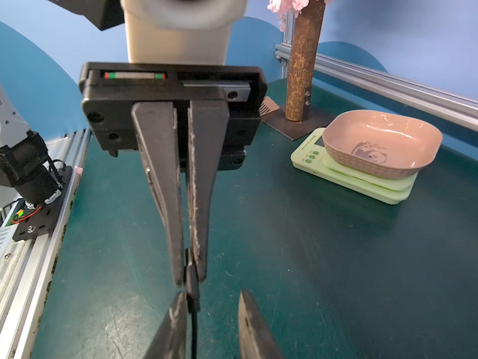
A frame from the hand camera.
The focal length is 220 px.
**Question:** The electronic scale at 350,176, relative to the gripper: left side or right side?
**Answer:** right

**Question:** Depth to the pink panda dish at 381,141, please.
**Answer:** 15.2 inches

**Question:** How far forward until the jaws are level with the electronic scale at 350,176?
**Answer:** 10.4 inches

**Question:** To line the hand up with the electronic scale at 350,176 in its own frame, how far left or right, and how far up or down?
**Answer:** right by 9.1 inches / down by 2.5 inches

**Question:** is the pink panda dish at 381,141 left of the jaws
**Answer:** no

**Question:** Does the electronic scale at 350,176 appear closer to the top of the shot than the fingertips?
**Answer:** yes

